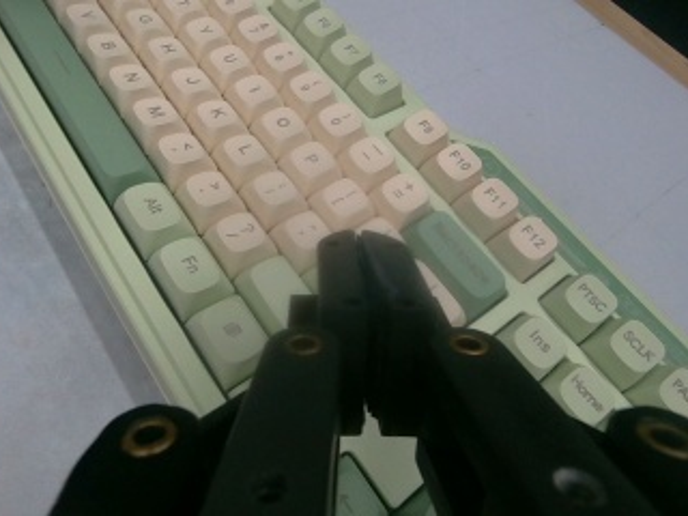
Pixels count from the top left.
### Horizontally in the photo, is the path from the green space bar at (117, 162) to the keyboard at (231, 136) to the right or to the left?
Right.

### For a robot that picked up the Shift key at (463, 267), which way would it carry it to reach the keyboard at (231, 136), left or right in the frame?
Left.

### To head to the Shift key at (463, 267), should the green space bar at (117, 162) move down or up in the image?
Down.

